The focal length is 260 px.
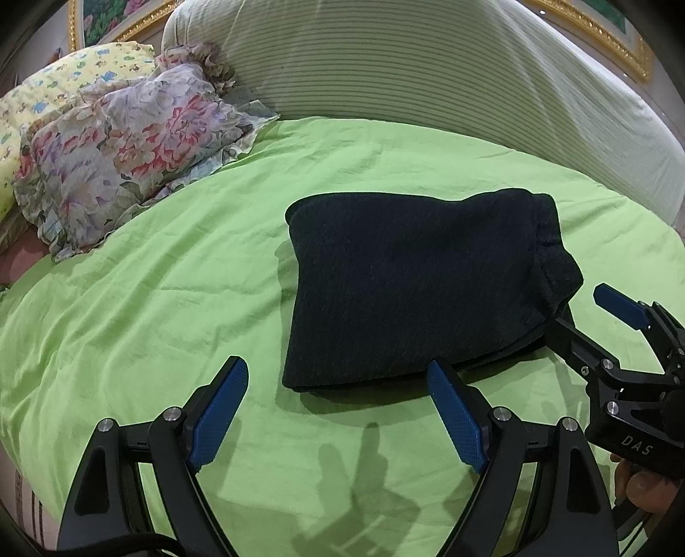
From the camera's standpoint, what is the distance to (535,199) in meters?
0.177

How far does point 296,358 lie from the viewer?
6.13 inches

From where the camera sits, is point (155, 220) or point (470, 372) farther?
point (155, 220)

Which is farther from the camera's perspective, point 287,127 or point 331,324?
point 287,127

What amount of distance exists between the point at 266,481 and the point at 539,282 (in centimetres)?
24.8

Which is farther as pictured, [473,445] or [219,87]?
[219,87]

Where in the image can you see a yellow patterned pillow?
[64, 82]

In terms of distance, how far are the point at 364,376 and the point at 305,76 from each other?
49.6 cm

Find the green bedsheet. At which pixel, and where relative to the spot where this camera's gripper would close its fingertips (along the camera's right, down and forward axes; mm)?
[171, 279], offset (-181, -37, 104)

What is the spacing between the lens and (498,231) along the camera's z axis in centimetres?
17.6

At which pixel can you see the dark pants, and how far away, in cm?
[411, 283], 16.7 cm

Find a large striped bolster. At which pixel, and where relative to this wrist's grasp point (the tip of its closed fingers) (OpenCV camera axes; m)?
[428,73], offset (0.148, -0.400, 0.208)

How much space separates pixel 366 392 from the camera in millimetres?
178

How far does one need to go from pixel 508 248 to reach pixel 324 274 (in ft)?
0.463

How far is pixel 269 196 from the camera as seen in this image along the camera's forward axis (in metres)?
0.315

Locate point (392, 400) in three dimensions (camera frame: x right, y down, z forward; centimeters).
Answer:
(3.4, 8.6, 17.4)

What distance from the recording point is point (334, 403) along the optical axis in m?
0.174

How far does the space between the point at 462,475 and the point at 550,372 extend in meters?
0.122

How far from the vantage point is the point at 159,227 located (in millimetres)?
276

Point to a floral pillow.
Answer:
(129, 146)

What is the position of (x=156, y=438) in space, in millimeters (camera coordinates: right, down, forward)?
(-57, 48, 54)

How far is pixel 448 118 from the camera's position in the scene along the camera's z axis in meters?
0.391
